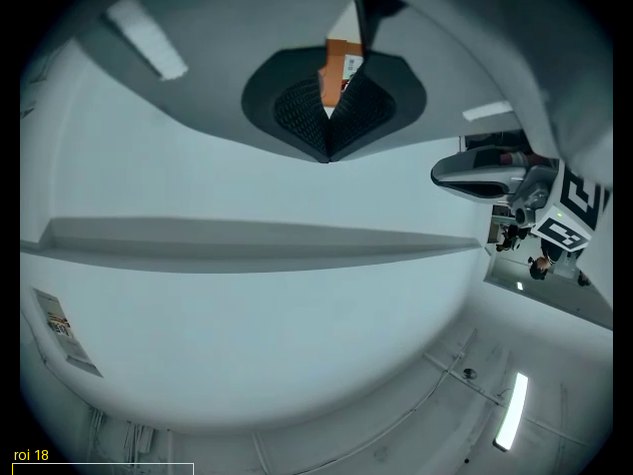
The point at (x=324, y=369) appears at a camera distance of 711 mm.
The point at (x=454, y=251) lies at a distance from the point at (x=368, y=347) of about 1296 mm.
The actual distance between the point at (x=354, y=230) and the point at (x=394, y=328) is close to 776 mm.
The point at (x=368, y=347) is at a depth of 829 mm.
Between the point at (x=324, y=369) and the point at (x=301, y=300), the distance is 549 mm.
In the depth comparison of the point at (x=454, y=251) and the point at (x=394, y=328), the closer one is the point at (x=394, y=328).
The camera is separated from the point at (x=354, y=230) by 784 mm.
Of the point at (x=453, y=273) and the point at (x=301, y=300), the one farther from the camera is the point at (x=453, y=273).
